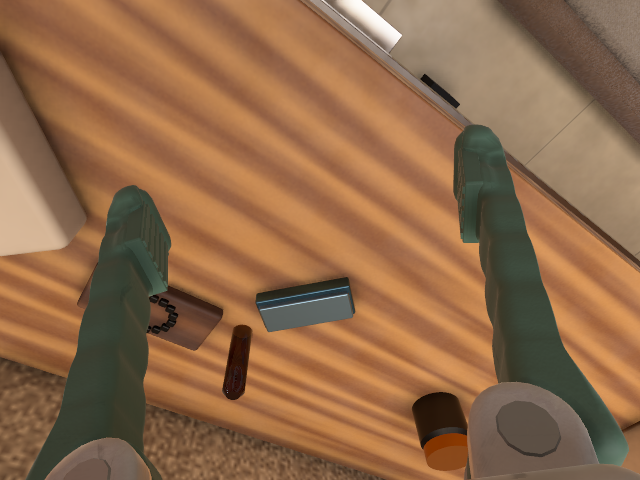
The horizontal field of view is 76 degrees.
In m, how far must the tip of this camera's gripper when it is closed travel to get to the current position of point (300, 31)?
0.142

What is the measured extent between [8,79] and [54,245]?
0.369 ft

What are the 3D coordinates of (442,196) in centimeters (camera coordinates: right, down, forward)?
(10.1, -3.6, 33.8)

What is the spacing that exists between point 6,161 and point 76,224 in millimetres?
67

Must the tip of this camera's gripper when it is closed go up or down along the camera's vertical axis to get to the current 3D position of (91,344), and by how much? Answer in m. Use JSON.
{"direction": "down", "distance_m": 0.049}

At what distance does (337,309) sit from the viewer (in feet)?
1.249

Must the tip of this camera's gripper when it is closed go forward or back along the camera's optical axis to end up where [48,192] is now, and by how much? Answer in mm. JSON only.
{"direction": "forward", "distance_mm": 110}

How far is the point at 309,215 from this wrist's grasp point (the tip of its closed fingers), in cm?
16.8

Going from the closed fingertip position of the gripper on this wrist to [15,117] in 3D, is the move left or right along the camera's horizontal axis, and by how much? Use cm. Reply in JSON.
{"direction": "left", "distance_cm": 18.9}

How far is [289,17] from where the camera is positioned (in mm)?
257

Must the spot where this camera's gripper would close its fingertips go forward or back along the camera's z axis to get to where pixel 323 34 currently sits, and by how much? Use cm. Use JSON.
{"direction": "forward", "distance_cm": 8.9}

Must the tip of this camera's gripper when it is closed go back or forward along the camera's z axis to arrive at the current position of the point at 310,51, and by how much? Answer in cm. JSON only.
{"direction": "forward", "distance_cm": 9.4}

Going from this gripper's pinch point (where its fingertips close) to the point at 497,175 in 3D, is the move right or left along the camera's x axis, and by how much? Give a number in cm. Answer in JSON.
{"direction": "right", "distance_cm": 6.6}

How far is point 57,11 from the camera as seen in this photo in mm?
250

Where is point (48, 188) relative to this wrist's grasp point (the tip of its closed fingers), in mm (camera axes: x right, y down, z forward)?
(-184, -14, 111)

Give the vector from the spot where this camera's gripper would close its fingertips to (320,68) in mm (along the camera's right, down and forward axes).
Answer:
(7, -94, 100)

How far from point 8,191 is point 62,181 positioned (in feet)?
0.124

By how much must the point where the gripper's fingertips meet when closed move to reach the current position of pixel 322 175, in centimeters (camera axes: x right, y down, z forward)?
(0.9, -2.9, 14.7)

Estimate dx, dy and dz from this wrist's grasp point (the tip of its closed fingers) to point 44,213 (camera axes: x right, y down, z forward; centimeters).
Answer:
(-18.4, 0.3, 10.8)

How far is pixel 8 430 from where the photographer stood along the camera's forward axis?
38.8 cm
